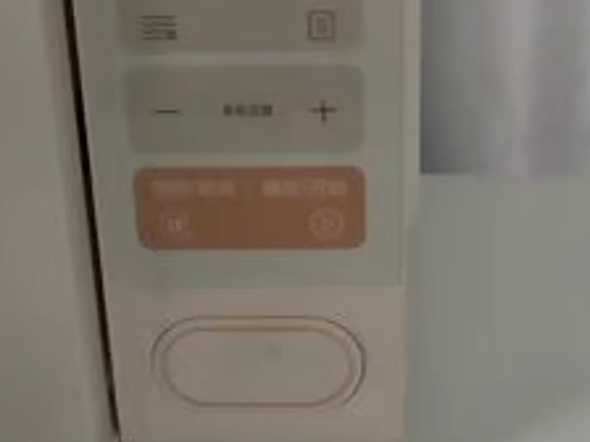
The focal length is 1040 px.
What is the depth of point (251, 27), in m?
0.247
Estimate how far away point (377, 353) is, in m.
0.281
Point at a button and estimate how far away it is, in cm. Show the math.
Location: (219, 364)
Opposite edges: (156, 363), (362, 363)
Size in the image = 362 − 156 = 206 px
True size ≈ 5.6 cm
Distance = focal length × true size / size in the image = 1040 × 5.6 / 206 = 28.3 cm
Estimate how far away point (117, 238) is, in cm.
26.9
